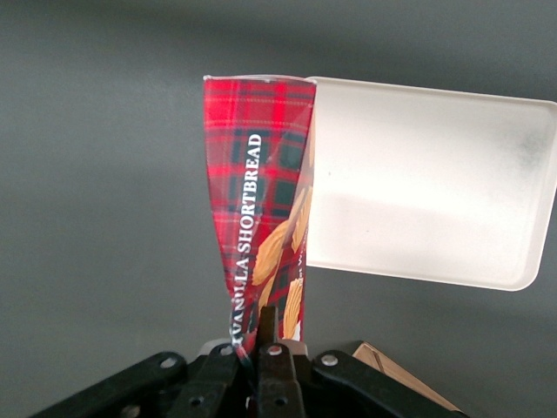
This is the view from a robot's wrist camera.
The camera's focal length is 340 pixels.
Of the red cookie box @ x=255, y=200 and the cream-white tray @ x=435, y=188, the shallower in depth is the red cookie box.
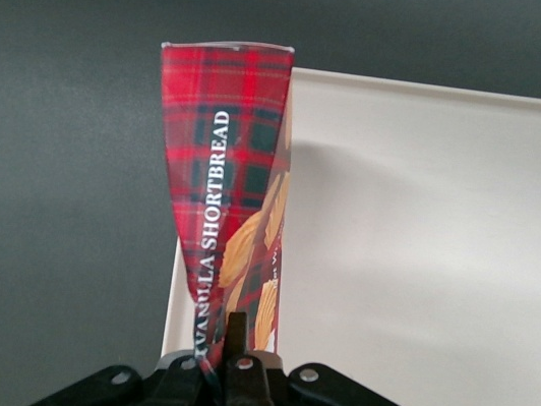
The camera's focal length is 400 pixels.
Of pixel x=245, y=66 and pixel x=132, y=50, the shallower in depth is pixel x=245, y=66.
